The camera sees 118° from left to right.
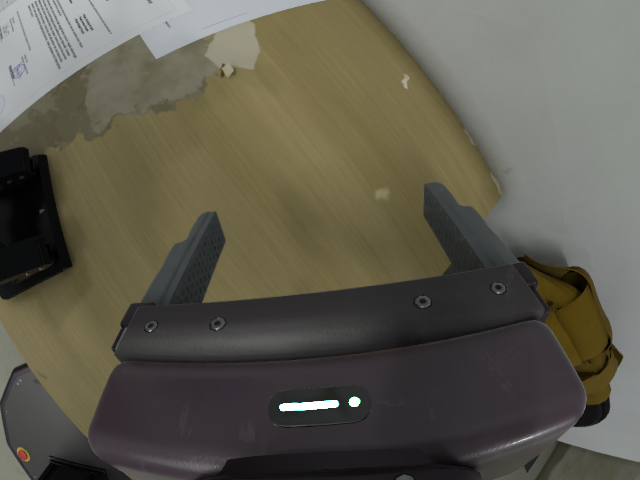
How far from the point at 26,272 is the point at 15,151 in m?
0.101

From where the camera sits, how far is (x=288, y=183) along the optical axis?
0.285m

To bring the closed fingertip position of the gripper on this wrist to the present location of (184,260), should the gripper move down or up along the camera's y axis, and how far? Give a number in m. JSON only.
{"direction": "down", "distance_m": 0.023}

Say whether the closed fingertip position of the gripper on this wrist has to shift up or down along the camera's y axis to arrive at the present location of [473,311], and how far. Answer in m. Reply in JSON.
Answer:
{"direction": "down", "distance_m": 0.031}

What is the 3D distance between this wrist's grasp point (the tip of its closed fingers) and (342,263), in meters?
0.138

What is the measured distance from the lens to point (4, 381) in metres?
0.606

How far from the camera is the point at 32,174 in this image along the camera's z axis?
0.180 metres

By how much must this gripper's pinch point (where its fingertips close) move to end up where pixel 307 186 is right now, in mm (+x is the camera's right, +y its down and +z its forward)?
(-12, -36, 128)

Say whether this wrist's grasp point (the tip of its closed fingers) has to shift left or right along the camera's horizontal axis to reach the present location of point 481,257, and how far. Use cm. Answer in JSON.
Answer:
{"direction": "right", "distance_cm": 5.6}

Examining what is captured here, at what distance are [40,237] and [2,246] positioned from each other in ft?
0.112

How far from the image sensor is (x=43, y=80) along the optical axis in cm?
20.1

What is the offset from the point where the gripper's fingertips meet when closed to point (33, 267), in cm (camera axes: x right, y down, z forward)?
(-21.1, 3.5, -0.4)

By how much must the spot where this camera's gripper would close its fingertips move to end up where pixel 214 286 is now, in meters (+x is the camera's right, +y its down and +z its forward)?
(-0.090, 0.054, 0.087)

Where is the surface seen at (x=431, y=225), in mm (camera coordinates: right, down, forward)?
(57, -7, 152)

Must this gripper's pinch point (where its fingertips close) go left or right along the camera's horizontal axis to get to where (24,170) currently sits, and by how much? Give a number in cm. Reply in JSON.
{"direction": "left", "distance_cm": 23.8}

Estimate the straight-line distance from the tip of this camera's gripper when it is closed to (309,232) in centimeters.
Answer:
12.4

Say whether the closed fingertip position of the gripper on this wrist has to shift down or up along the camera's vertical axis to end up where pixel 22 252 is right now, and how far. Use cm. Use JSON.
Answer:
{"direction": "down", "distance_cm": 2.4}

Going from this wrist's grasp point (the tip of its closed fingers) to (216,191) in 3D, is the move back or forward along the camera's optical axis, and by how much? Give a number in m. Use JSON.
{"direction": "forward", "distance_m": 0.097}

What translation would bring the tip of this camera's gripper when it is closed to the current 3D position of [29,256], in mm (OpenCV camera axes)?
(-215, 27, -5)
